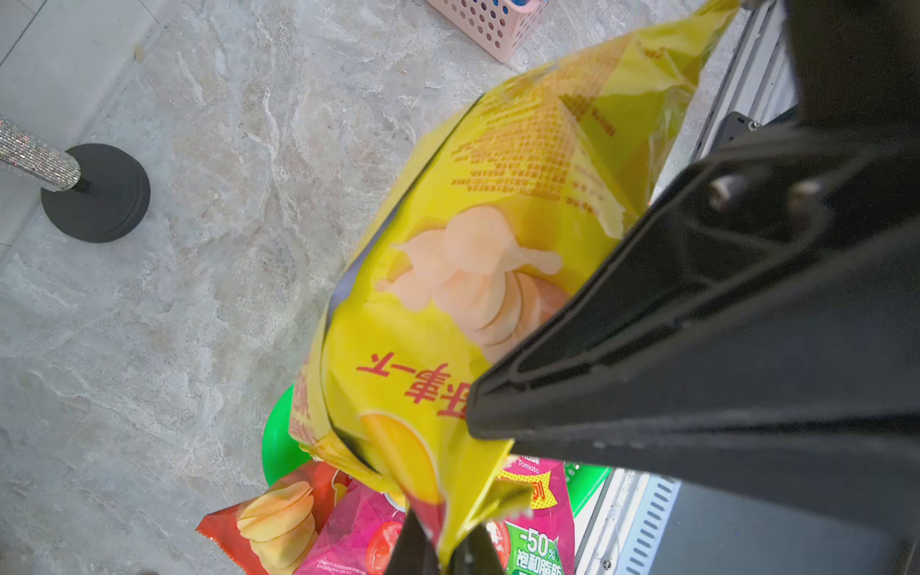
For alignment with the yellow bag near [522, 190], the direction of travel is right.
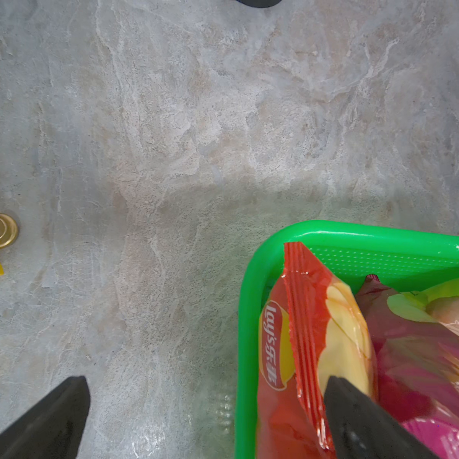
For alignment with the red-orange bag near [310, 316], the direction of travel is right.
